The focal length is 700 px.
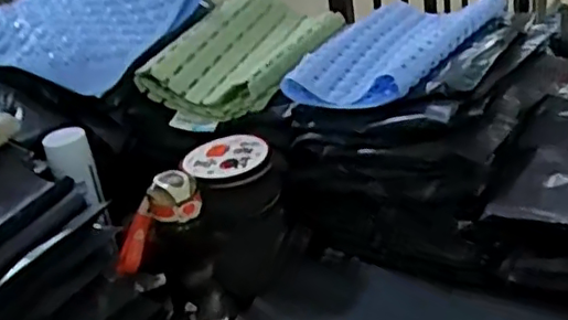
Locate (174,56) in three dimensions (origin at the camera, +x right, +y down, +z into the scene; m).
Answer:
(-0.193, -0.182, 1.236)

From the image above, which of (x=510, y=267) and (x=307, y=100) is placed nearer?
(x=510, y=267)

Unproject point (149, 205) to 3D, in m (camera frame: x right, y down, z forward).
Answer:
(-0.185, 0.063, 0.967)

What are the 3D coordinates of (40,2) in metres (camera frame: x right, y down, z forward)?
(-0.507, -0.327, 1.461)

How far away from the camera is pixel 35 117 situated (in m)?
1.201

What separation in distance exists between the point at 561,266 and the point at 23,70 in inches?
37.34

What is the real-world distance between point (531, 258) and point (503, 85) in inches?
10.85

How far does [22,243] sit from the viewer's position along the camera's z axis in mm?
888

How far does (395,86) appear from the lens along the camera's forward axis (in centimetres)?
99.3

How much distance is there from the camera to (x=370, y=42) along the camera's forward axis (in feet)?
3.780

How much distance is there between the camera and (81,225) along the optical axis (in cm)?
91.4

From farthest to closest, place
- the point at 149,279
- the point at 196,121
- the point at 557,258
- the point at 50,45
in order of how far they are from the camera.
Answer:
the point at 50,45, the point at 196,121, the point at 149,279, the point at 557,258

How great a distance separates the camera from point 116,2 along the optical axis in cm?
140.7

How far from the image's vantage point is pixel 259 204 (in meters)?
1.054

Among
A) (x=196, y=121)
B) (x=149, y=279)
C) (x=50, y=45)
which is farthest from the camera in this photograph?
(x=50, y=45)

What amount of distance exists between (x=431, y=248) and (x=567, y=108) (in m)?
0.329

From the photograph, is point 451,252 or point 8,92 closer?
point 451,252

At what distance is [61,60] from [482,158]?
2.541 feet

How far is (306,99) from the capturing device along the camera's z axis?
1.047m

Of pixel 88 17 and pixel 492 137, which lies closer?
pixel 492 137

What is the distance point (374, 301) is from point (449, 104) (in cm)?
28.4

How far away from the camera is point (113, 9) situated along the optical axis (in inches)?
54.93

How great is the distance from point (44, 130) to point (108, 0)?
0.365 meters
